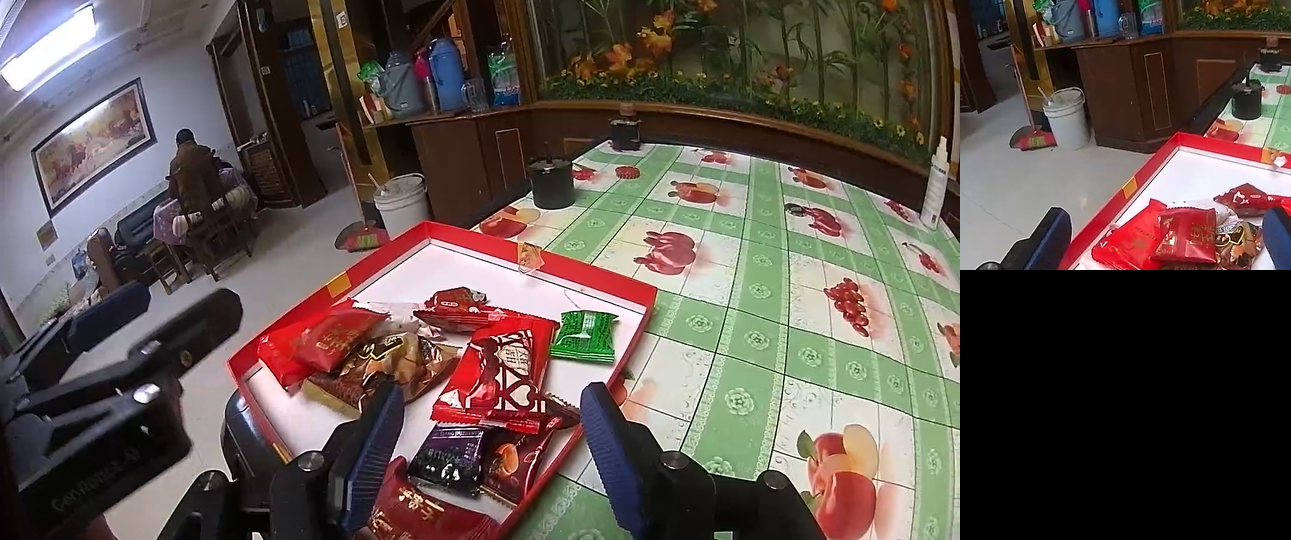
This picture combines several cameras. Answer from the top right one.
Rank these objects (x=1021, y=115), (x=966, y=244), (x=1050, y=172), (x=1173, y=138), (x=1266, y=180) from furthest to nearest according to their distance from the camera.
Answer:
(x=1021, y=115)
(x=1050, y=172)
(x=966, y=244)
(x=1173, y=138)
(x=1266, y=180)

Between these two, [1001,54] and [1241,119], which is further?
[1001,54]

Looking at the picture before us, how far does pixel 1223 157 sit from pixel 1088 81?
1.574m

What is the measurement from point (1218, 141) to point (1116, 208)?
17.0 cm

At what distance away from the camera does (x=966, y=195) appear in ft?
5.990

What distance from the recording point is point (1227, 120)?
1.654 feet

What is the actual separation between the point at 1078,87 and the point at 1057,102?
0.240 meters

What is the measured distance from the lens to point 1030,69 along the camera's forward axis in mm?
2218

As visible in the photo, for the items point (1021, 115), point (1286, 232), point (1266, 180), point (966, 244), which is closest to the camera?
point (1286, 232)

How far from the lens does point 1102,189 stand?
1645 mm

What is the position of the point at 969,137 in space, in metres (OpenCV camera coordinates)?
(-1.688, 0.032, 2.765)

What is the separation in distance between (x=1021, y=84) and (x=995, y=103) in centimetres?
165.4

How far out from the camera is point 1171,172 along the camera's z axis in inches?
14.84

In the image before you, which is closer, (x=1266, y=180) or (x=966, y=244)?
(x=1266, y=180)

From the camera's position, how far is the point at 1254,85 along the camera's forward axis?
19.11 inches

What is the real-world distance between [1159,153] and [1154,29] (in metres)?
1.397

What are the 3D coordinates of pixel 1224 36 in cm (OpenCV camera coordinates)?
(51.2, -52.6, 139.5)

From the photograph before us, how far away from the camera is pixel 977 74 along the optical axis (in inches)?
134.57

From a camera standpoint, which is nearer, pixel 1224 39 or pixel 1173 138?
pixel 1173 138

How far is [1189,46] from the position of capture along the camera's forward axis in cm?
154.5

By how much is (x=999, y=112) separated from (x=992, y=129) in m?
0.516

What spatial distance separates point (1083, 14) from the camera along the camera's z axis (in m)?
1.776

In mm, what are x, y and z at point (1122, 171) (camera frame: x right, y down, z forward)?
(-24, 224, 1774)
